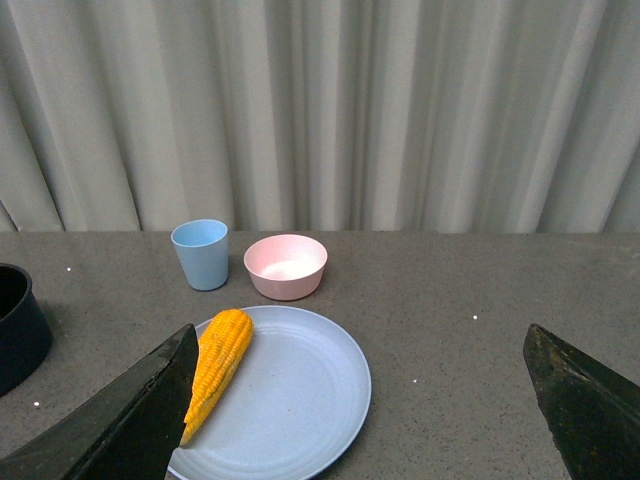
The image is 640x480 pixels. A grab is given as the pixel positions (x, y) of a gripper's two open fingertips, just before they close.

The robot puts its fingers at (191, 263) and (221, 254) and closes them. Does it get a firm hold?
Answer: No

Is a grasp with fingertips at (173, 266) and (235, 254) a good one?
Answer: Yes

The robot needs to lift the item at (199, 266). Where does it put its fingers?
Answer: [[173, 267], [235, 255]]

